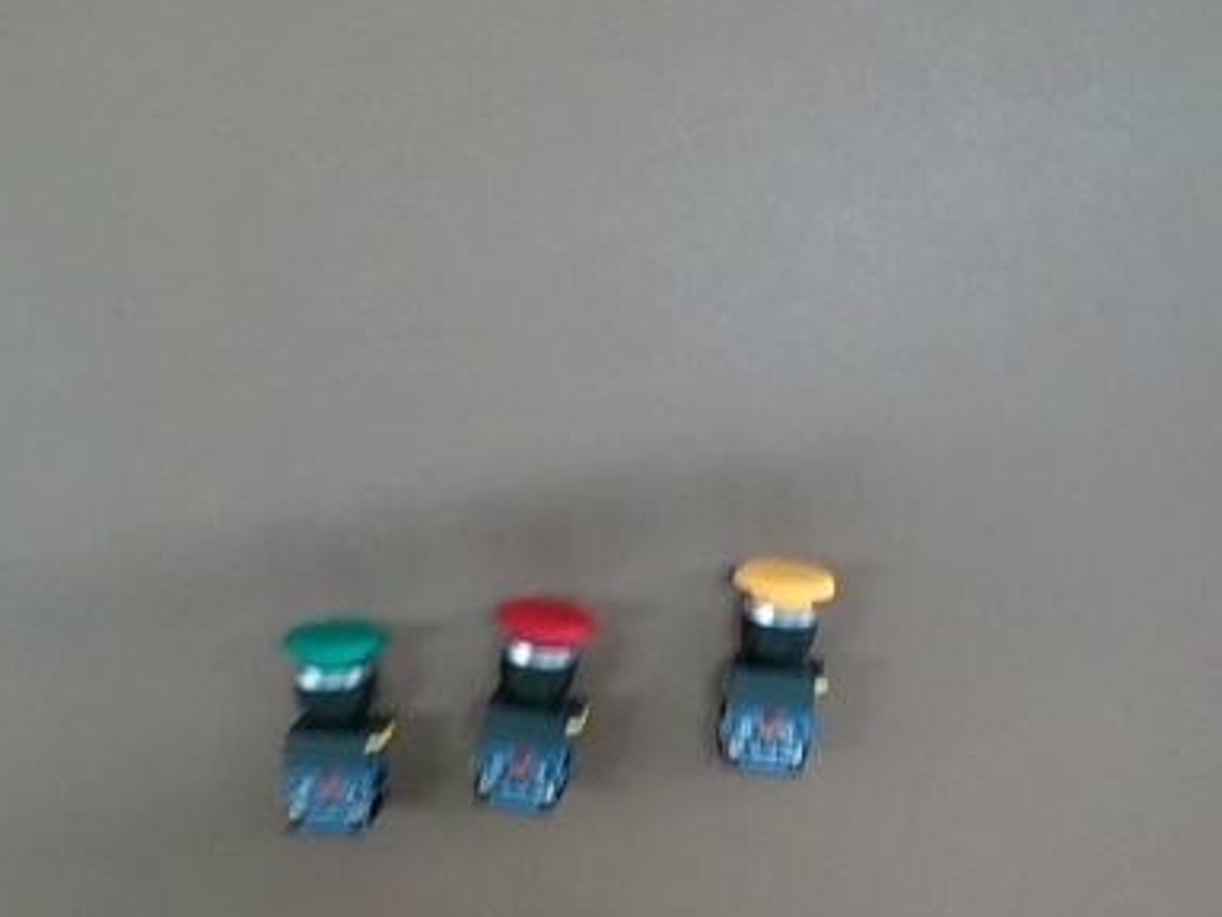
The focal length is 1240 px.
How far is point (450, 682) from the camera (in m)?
0.499
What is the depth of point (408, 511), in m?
0.488
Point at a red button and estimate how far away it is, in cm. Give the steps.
Pixel: (548, 622)
Edges: (501, 624), (593, 624)
Size in the image = 593 - 501 = 92 px
Real size ≈ 3.5 cm
Depth = focal length * real size / size in the image = 1240 * 3.5 / 92 = 47.2 cm
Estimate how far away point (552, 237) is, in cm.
47.2
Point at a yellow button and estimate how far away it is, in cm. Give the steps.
Pixel: (781, 581)
Edges: (736, 584), (835, 584)
Size in the image = 835 - 736 = 99 px
Real size ≈ 3.8 cm
Depth = focal length * real size / size in the image = 1240 * 3.8 / 99 = 47.6 cm
